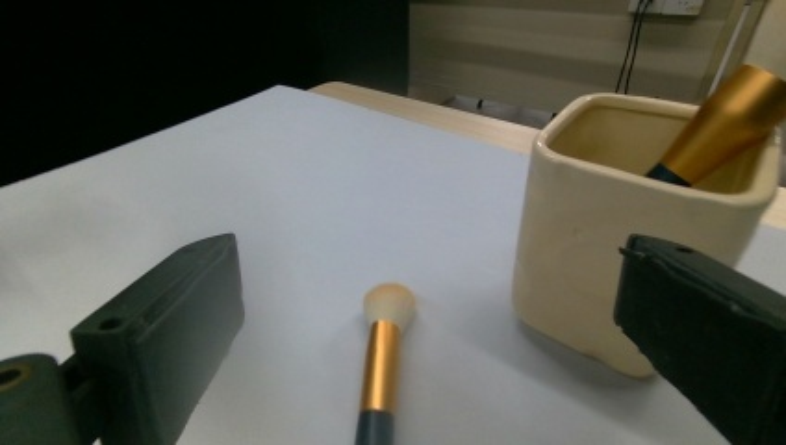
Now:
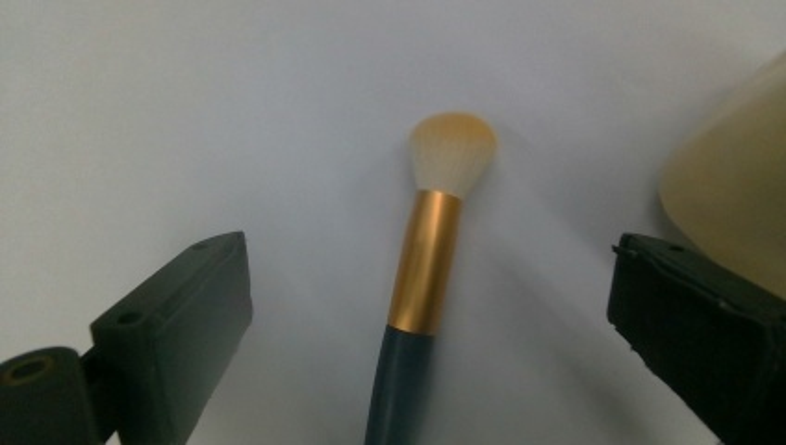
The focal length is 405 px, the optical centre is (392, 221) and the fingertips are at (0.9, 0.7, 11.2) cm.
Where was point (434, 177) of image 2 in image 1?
[379, 311]
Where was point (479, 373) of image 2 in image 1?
out of view
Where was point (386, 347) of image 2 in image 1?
[361, 426]
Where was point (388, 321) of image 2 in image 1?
[360, 410]
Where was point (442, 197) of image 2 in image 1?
[386, 323]
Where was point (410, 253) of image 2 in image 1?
[371, 356]
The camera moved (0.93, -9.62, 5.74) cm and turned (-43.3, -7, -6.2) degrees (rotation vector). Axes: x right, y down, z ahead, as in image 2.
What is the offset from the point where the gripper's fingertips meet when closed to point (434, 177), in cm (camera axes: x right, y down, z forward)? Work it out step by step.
Match in image 1: (379, 311)
Lens distortion: small
Without the rotation = (379, 311) rotated by (43.3, 7, 6.2) degrees = (441, -19)
Parallax in y = -19 - 177 = -196 px
Pixels from centre = -19 - 221 = -240 px
Depth = (focal length * move down - pixels from centre * move ahead) / parallax = (405 * (-9.62) - (-240) * 5.74) / (-196) = (-3896.1 - (-1377.6)) / (-196) = -2518.5 / (-196) = 12.8 cm
Right of the camera = (x - centre x) * depth / focal length = (434 - 392) * 12.8 / 405 = 1.3 cm
Down from the camera = (y - centre y) * depth / focal length = (177 - 221) * 12.8 / 405 = -1.4 cm
Offset = (right, down, depth) - fingertips = (1.3, -1.4, 12.8) - (0.9, 0.7, 11.2) = (0.4, -2.1, 1.6) cm
Between the fingers? no
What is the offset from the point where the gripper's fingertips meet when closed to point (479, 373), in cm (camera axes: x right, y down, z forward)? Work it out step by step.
Match in image 1: out of view, so can't triangulate
Estimated depth ~ 13.8 cm
Right of the camera = (x - centre x) * depth / focal length = (479 - 392) * 13.8 / 405 = 3.0 cm
Down from the camera = (y - centre y) * depth / focal length = (373 - 221) * 13.8 / 405 = 5.2 cm
Offset = (right, down, depth) - fingertips = (3.0, 5.2, 13.8) - (0.9, 0.7, 11.2) = (2.1, 4.5, 2.6) cm
Between the fingers? no
